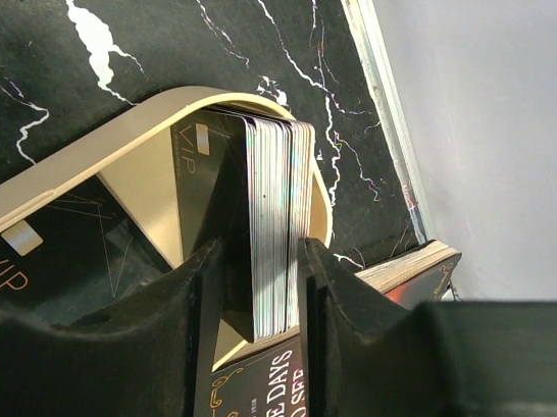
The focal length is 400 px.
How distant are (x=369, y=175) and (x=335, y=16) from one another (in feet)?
0.32

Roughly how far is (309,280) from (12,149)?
0.12m

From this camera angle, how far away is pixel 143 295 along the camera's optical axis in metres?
0.09

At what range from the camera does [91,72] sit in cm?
14.7

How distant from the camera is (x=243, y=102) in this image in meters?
0.14

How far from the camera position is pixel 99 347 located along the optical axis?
0.04 metres

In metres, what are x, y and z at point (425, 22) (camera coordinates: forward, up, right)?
(0.227, 0.107, 0.085)

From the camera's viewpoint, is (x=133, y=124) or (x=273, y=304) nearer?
(x=133, y=124)

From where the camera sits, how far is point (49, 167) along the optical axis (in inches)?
5.14

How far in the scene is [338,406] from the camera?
0.07 m

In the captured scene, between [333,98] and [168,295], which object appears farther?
[333,98]

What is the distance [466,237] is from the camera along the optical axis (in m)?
0.35

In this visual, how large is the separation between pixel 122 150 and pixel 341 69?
0.434 feet

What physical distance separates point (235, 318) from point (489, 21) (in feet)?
0.61

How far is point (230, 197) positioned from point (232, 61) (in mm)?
69

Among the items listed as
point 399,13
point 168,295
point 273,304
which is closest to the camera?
point 168,295

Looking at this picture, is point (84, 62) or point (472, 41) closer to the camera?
point (84, 62)

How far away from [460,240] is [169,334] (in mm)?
346

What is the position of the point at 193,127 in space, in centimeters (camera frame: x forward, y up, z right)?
(14.8, 3.0, -3.1)

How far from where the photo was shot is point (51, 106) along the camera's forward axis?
0.470ft

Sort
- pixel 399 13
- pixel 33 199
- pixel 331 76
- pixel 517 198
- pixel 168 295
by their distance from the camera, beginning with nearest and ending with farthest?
pixel 168 295 < pixel 33 199 < pixel 331 76 < pixel 399 13 < pixel 517 198

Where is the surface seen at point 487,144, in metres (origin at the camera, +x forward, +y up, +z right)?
(0.254, 0.041, 0.134)

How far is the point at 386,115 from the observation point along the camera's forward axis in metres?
0.24
